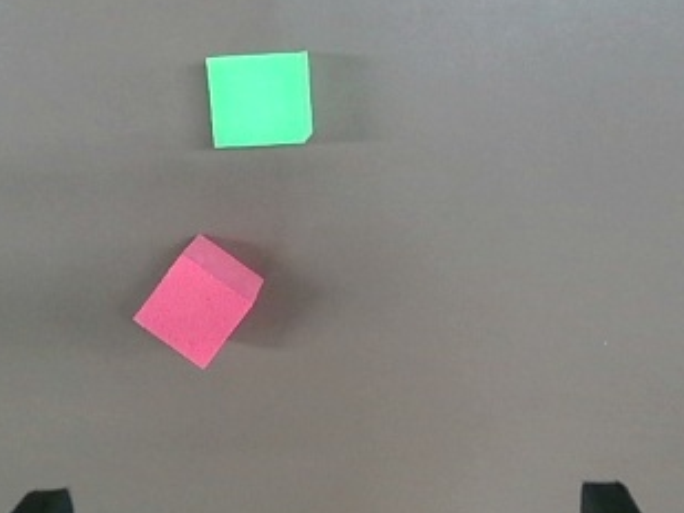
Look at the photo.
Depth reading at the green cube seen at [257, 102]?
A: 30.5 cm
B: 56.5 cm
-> B: 56.5 cm
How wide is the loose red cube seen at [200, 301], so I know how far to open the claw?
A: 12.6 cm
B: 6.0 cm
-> B: 6.0 cm
